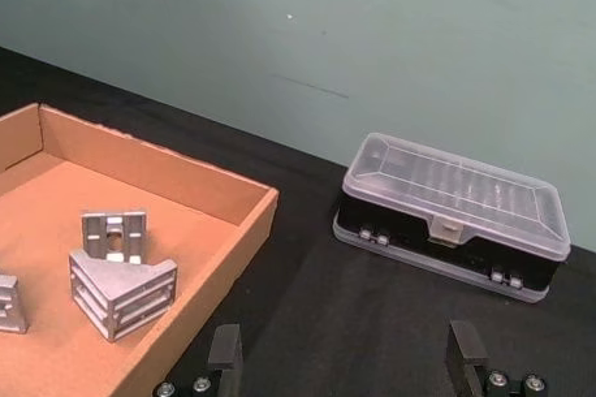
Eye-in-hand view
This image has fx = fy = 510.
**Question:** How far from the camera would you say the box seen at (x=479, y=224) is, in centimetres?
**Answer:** Roughly 33.9 centimetres

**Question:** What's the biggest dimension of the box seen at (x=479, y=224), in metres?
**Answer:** Roughly 0.153 metres

